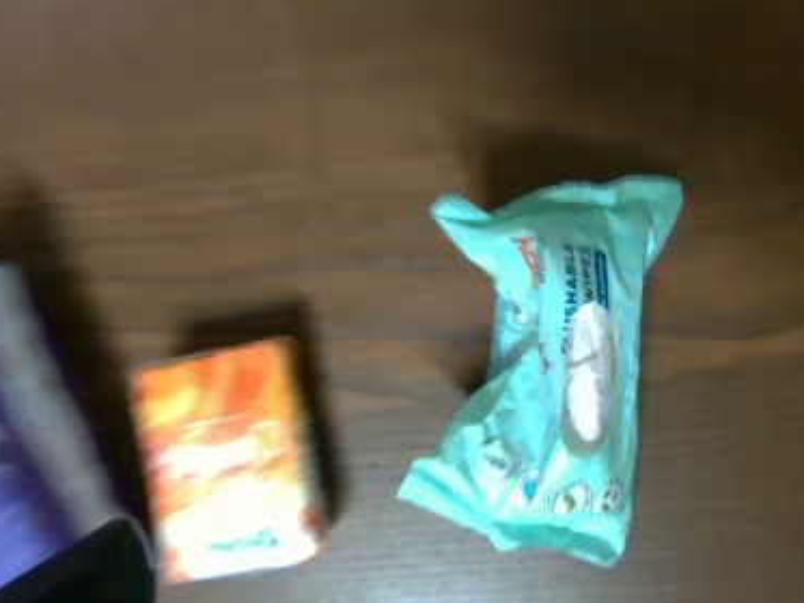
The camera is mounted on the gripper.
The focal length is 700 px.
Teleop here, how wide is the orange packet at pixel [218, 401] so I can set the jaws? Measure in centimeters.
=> 5.4 cm
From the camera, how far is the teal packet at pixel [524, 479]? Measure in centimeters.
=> 20.9 cm
